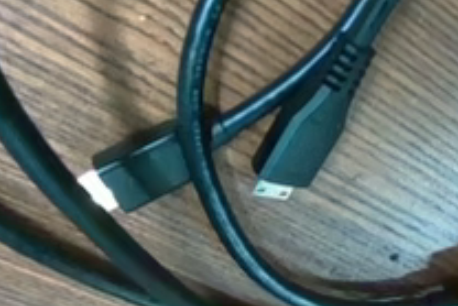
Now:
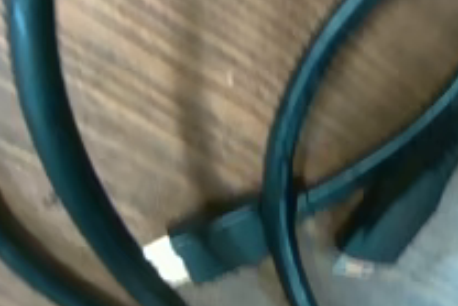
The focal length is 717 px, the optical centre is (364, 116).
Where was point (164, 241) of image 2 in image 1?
[92, 173]
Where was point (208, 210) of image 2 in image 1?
[131, 141]
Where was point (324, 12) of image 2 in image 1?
out of view
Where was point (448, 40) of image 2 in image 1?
out of view
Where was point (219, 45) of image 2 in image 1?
out of view
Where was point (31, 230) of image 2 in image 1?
out of view
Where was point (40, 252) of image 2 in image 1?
out of view
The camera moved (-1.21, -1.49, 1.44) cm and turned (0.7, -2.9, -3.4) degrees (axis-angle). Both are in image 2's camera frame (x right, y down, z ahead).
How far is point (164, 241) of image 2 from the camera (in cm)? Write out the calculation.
Match in image 1: (92, 173)
Lens distortion: small
With the camera's turn undone = (92, 173) rotated by (-0.7, 2.9, 3.4) degrees = (129, 166)
Disparity in y = 166 − 241 = -75 px
Pixels from centre = 166 − 116 = 50 px
Depth = (focal length × move down − pixels from centre × move ahead) / disparity = (717 × (-1.49) − 50 × 1.44) / (-75) = (-1068.33 − 72) / (-75) = -1140.33 / (-75) = 15.2 cm
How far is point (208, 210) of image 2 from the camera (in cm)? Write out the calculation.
Match in image 1: (131, 141)
Lens distortion: small
With the camera's turn undone = (131, 141) rotated by (-0.7, 2.9, 3.4) degrees = (169, 137)
Disparity in y = 137 − 210 = -73 px
Pixels from centre = 137 − 116 = 21 px
Depth = (focal length × move down − pixels from centre × move ahead) / disparity = (717 × (-1.49) − 21 × 1.44) / (-73) = (-1068.33 − 30.24) / (-73) = -1098.57 / (-73) = 15.0 cm
